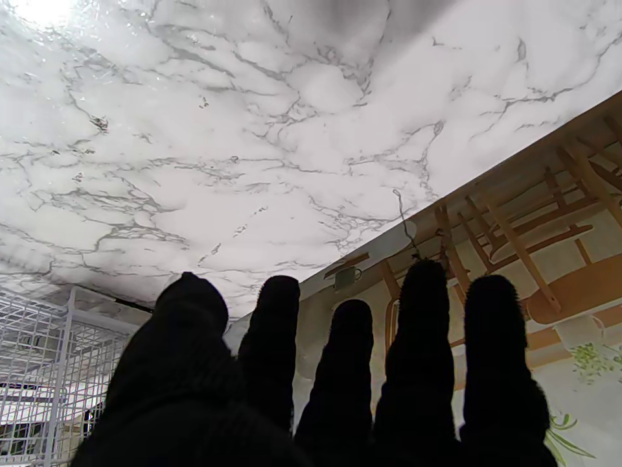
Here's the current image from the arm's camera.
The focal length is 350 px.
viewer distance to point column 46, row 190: 26.4 cm
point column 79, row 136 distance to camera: 23.2 cm
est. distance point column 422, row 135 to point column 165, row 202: 21.5 cm
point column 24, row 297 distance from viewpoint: 37.7 cm
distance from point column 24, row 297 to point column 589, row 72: 55.3 cm
